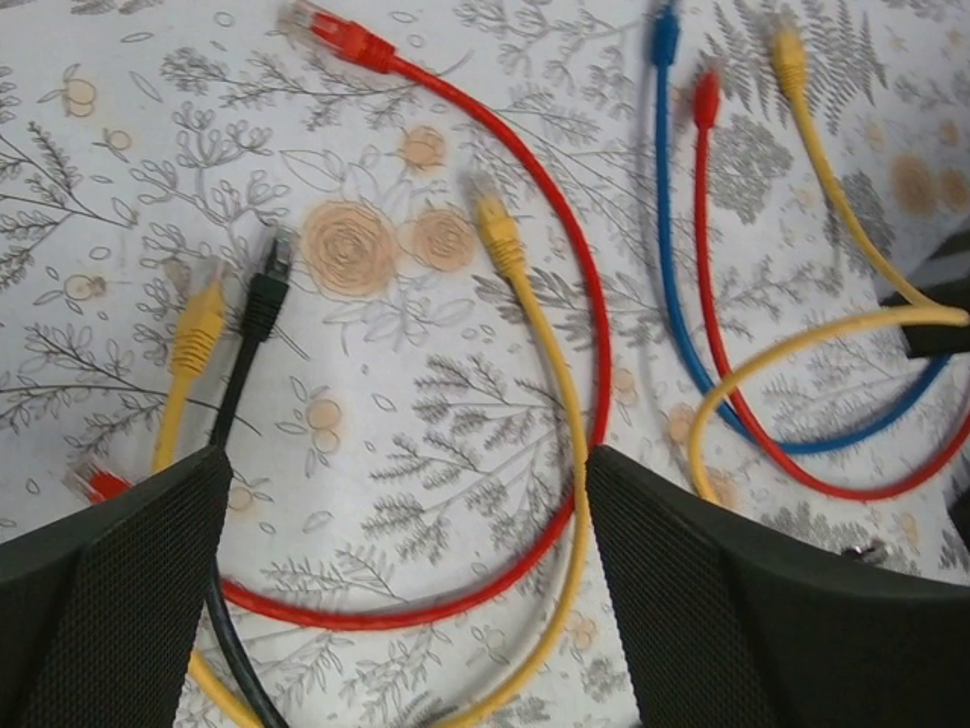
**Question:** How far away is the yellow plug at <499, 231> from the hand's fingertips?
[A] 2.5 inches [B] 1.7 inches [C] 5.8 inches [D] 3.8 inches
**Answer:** C

